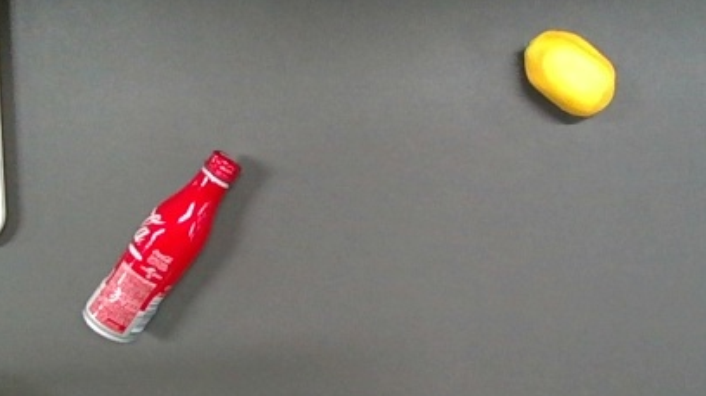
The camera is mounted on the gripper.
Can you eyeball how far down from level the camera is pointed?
85°
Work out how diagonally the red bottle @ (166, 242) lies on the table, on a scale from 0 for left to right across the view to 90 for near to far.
52°
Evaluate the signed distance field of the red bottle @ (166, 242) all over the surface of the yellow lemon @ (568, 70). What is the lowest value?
0.250 m
